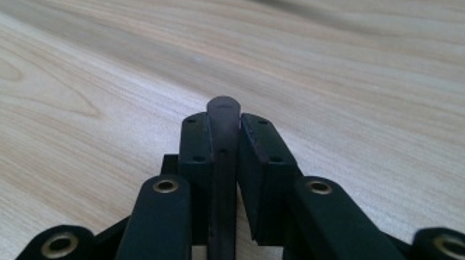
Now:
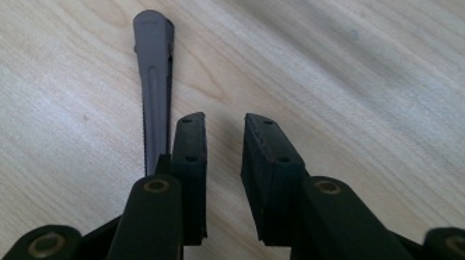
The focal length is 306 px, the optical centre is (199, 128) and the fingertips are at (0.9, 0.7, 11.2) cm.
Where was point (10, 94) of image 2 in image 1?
out of view
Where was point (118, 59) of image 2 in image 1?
[9, 101]
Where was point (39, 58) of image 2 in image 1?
out of view
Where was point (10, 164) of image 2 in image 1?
out of view
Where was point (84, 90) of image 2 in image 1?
out of view
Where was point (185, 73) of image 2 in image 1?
[66, 103]
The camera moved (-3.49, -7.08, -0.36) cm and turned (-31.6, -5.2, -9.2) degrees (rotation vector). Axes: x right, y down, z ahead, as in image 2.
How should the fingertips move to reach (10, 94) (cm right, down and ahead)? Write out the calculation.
Same point in image 1: out of view, so can't triangulate
Depth ≈ 12.5 cm
Right of the camera = (x - centre x) · depth / focal length = (10 - 199) · 12.5 / 306 = -7.7 cm
Down from the camera = (y - centre y) · depth / focal length = (94 - 128) · 12.5 / 306 = -1.4 cm
From the fingertips = (right, down, depth) - fingertips = (-7.7, -1.4, 12.5) - (0.9, 0.7, 11.2) = (-8.6, -2.1, 1.3) cm
Between the fingers? no
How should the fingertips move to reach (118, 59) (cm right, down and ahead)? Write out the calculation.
Same point in image 1: (9, 101)
Lens distortion: small
Without the rotation = (9, 101) rotated by (31.6, 5.2, 9.2) degrees = (25, -130)
Disparity in y = -130 - 59 = -189 px
Pixels from centre = -130 - 128 = -258 px
Depth = (focal length · move down - pixels from centre · move ahead) / disparity = (306 · (-7.08) - (-258) · (-0.36)) / (-189) = (-2166.48 - 92.88) / (-189) = -2259.36 / (-189) = 12.0 cm
Right of the camera = (x - centre x) · depth / focal length = (118 - 199) · 12.0 / 306 = -3.2 cm
Down from the camera = (y - centre y) · depth / focal length = (59 - 128) · 12.0 / 306 = -2.7 cm
From the fingertips = (right, down, depth) - fingertips = (-3.2, -2.7, 12.0) - (0.9, 0.7, 11.2) = (-4.1, -3.4, 0.8) cm
Between the fingers? no
